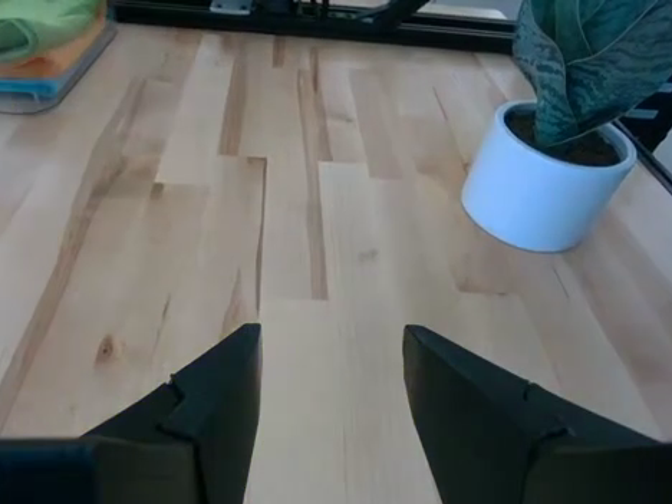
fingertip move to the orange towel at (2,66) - Left 26.8 cm, then up 7.9 cm, then forward 34.5 cm.
